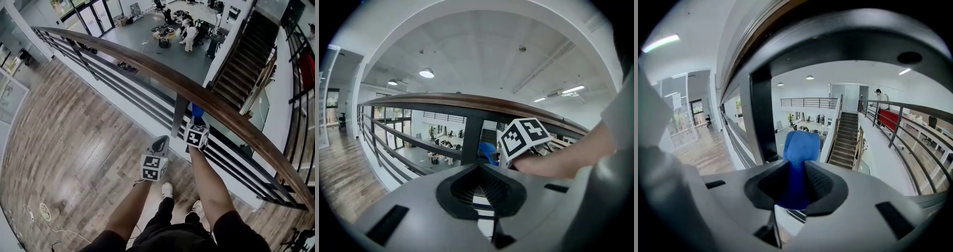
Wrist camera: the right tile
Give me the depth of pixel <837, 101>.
~399 centimetres
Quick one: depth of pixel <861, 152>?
~243 centimetres
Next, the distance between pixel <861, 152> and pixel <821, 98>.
~465 centimetres
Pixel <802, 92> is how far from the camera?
~680 centimetres
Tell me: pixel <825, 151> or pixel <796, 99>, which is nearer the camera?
Pixel <825, 151>
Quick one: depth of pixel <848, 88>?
~559 centimetres
